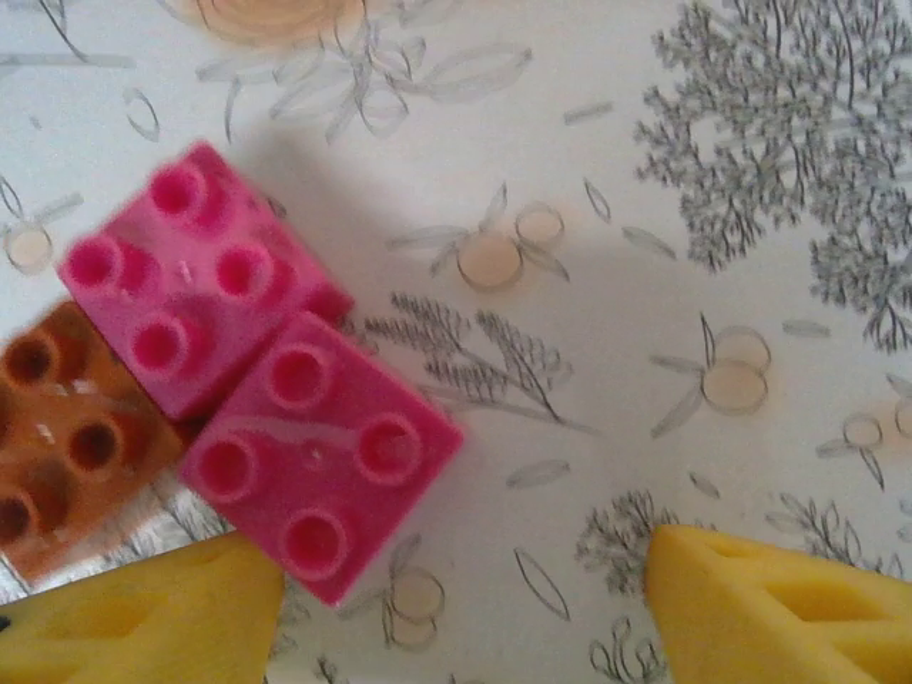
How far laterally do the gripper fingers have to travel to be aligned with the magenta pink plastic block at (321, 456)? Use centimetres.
Left 2.1 centimetres
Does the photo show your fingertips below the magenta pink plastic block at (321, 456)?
Yes
